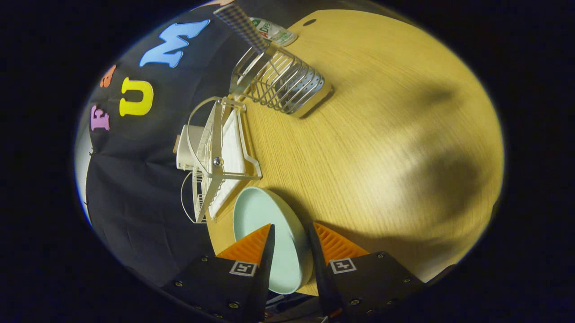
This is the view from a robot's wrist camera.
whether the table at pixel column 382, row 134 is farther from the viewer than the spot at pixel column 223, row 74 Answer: No.
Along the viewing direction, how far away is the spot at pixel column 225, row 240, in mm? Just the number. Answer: 381
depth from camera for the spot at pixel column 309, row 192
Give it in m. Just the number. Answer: 0.159
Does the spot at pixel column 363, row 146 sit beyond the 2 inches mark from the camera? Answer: Yes.
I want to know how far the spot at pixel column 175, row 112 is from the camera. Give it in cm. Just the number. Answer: 56.3
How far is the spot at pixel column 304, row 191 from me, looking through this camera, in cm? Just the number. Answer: 16.5
